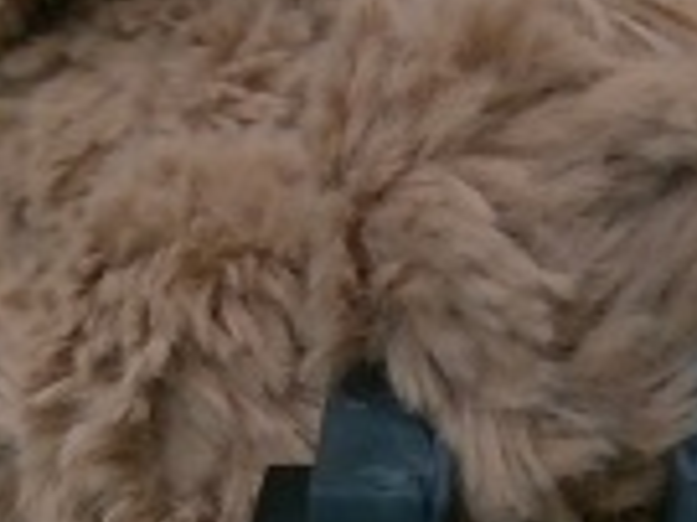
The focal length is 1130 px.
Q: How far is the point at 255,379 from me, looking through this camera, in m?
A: The depth is 0.101 m.
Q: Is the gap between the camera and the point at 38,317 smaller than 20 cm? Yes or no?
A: Yes.
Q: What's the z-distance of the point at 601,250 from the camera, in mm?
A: It's 87 mm away.
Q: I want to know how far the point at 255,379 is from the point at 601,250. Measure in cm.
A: It's about 3.3 cm.
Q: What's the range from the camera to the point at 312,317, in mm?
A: Around 97 mm.
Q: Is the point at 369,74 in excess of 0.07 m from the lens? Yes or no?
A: Yes.
